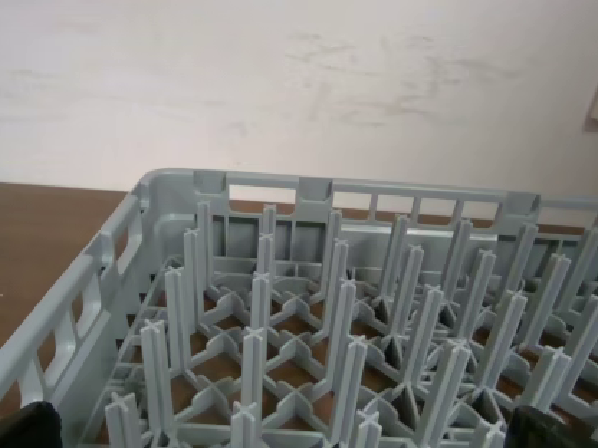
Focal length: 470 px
end effector tip to the rack @ (400,361) distance: 10.5 in
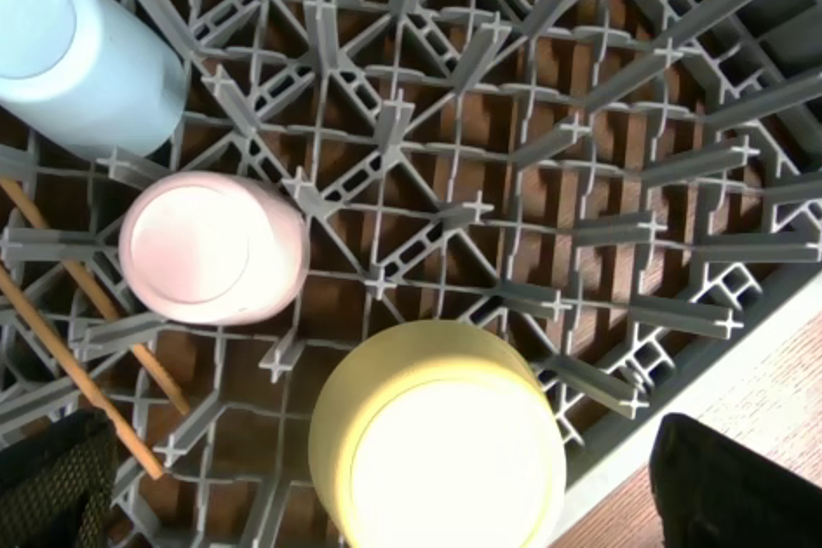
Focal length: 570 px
end effector tip to the rack @ (613,183) distance: 11.2 in
